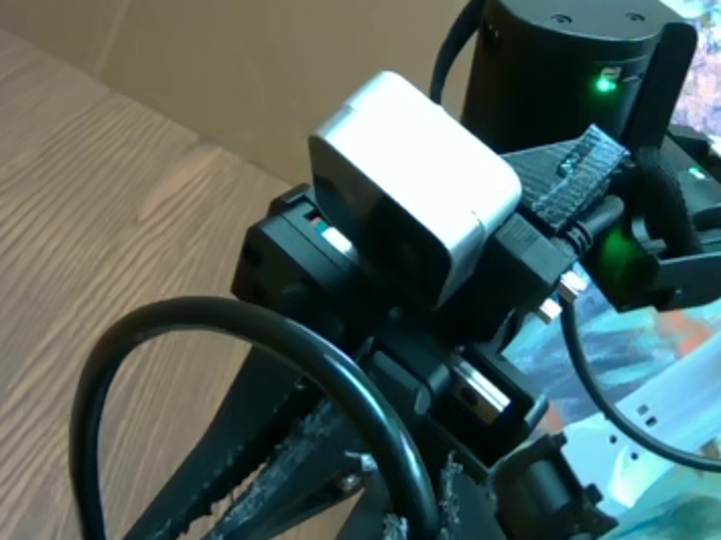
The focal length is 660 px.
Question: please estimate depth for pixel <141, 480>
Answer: 49.5 cm

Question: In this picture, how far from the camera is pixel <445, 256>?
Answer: 13.7 cm

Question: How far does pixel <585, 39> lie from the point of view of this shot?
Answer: 18.5 cm

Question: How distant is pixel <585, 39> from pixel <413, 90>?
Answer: 7.4 cm

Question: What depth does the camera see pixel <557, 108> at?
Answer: 19.9 cm

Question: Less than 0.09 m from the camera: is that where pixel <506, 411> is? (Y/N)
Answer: N

